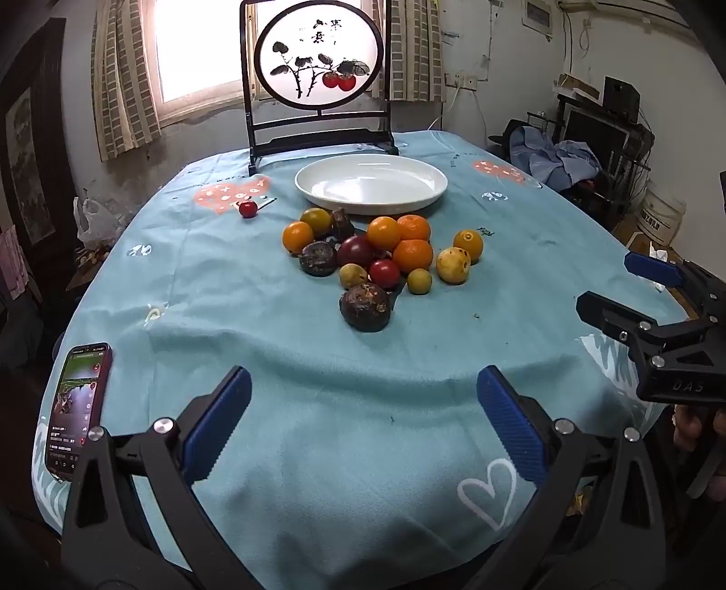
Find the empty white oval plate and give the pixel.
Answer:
(313,191)

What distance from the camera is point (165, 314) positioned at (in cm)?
24.6

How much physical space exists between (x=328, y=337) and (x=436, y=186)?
13.30 inches

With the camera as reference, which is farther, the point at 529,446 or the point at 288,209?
the point at 288,209

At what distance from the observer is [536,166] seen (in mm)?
971

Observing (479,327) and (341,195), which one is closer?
(479,327)

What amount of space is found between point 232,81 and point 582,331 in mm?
1439

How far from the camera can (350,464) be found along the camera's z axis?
151 mm

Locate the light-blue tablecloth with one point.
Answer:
[318,431]

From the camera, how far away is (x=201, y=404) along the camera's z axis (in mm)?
75

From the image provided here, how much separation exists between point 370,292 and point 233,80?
4.299 ft

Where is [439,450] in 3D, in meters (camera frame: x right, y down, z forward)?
(0.050, 0.107, 0.156)

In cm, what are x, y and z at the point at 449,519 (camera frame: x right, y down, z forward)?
(5.2, 14.0, 11.8)

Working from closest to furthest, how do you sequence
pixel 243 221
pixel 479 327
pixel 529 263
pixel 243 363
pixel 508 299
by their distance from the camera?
pixel 243 363, pixel 479 327, pixel 508 299, pixel 529 263, pixel 243 221

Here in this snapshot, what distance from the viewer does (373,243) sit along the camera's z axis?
0.29 m

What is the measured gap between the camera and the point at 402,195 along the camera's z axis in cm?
43.9

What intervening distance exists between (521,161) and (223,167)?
1212mm

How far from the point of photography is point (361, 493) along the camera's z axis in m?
0.14

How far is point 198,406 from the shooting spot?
7.4 centimetres
